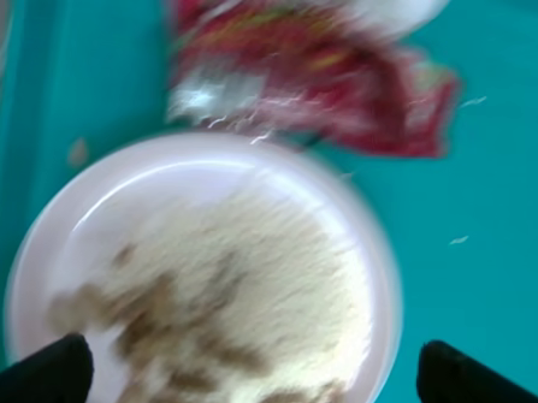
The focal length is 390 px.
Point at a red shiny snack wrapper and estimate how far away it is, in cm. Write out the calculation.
Location: (281, 71)
Endpoints: (177, 52), (452, 98)
Size in pixels = √((452 - 177)² + (98 - 52)²) = 279 px
Real size ≈ 12.2 cm
Depth = focal length · real size / size in pixels = 390 · 12.2 / 279 = 17.1 cm
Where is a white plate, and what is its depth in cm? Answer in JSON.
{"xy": [191, 166], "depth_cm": 18.2}
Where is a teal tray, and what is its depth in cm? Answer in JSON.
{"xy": [524, 294], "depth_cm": 22.0}
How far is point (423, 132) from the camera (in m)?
0.175
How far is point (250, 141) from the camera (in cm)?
17.8
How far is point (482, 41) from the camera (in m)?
0.195
